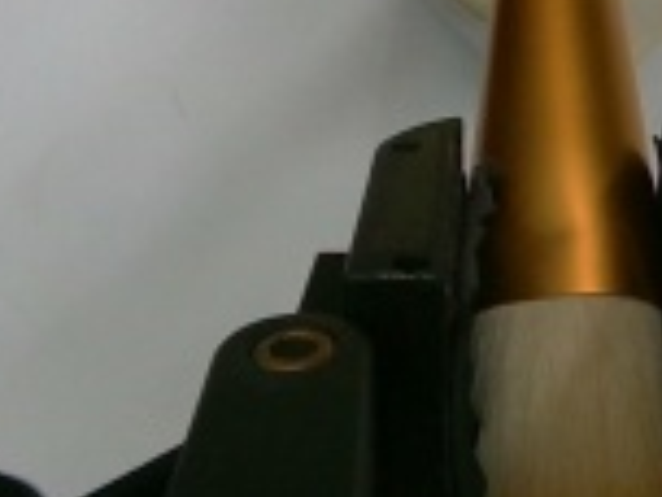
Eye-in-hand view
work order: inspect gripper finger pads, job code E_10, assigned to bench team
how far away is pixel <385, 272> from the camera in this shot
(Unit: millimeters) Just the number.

78

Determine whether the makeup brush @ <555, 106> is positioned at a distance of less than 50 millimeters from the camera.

No.

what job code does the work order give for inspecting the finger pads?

job code E_10

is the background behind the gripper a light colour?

yes, the background is a pale grey.

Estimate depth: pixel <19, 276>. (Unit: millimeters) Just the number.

313

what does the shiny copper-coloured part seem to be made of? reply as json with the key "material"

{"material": "metal"}

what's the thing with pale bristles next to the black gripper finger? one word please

brush

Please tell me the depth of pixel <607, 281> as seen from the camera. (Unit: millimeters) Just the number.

89

